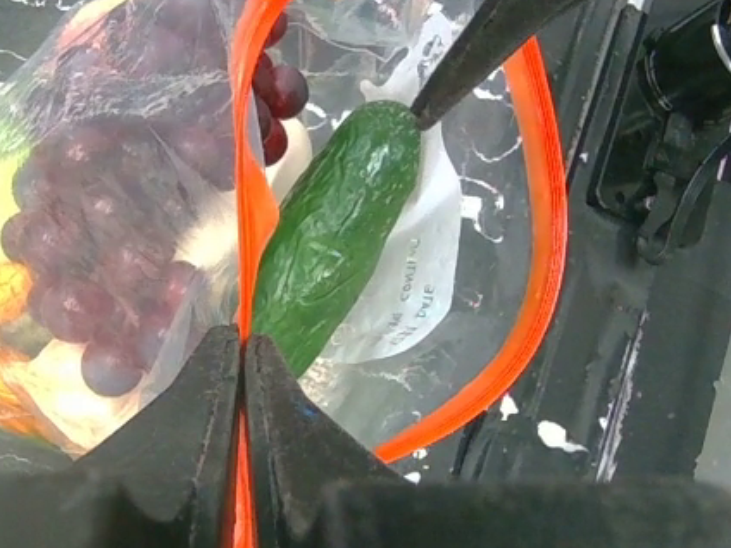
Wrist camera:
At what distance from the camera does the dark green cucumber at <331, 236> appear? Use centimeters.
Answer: 25.5 cm
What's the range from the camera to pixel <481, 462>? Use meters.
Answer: 0.410 m
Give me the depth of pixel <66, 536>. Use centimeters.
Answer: 3.1 cm
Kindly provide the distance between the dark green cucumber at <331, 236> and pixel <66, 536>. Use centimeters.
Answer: 22.5 cm
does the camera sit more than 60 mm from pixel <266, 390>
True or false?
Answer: True
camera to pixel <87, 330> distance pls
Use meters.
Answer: 0.230 m
